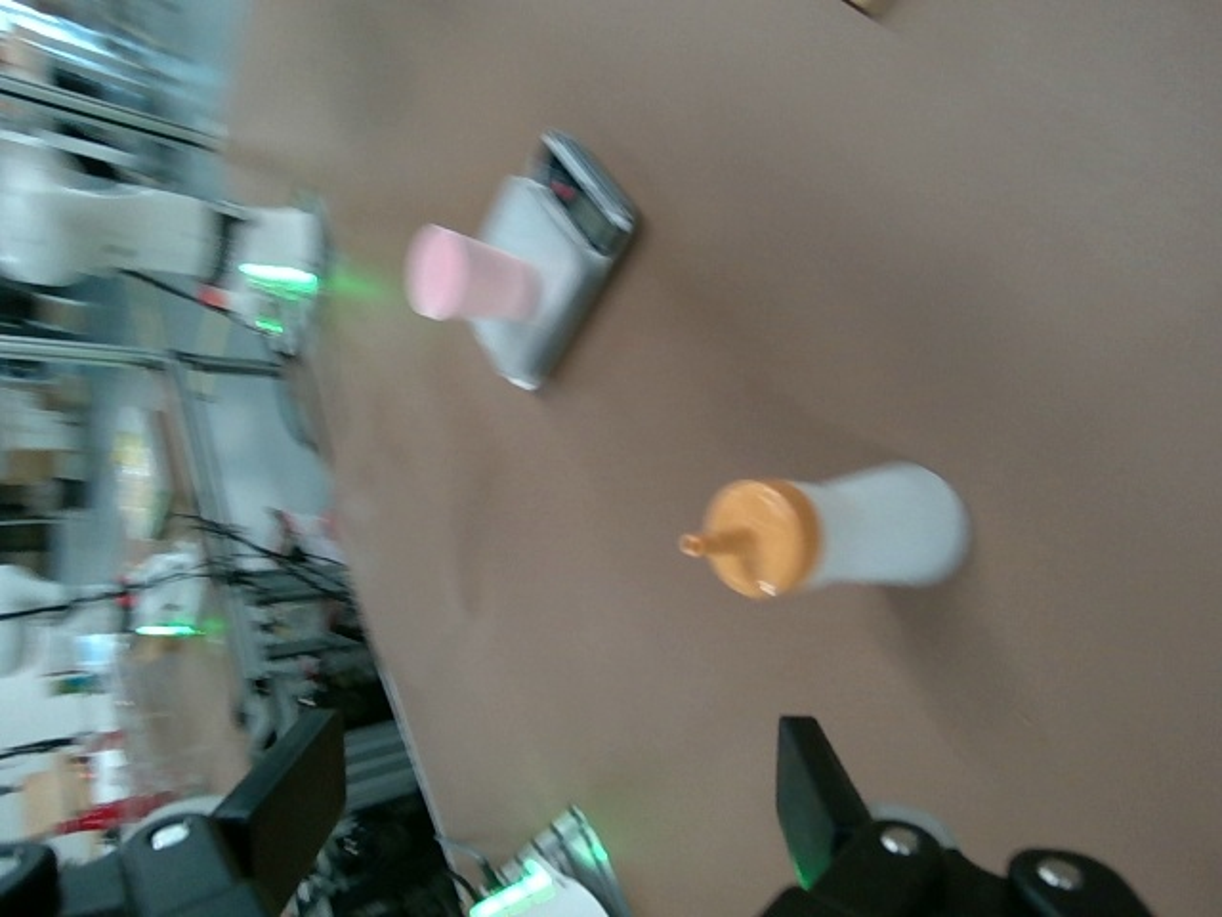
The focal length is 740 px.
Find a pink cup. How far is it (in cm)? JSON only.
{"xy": [455, 277], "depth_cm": 60.9}
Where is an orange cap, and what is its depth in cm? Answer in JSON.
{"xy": [760, 535], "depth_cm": 33.4}
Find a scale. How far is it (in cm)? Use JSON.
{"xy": [562, 214], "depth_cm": 66.3}
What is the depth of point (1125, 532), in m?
0.363
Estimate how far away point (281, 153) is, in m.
1.273
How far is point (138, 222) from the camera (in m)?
0.978
